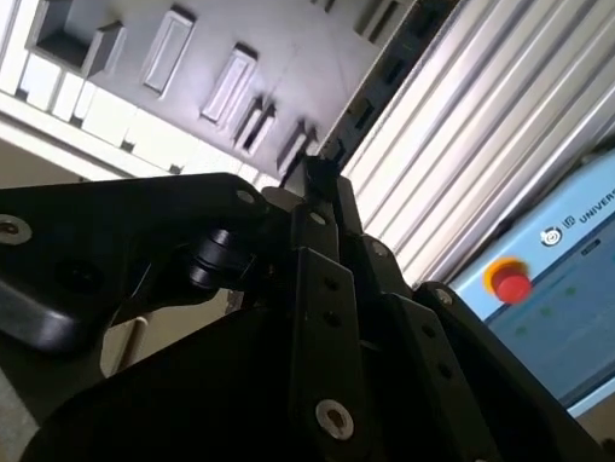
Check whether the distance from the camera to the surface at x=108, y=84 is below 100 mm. No
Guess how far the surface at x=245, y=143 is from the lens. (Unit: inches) 13.3 in
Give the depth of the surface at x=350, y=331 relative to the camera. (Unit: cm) 8.3 cm
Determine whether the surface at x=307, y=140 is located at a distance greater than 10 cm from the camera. Yes
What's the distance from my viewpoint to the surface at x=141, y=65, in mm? 320 mm
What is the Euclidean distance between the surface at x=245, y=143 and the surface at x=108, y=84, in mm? 103 mm
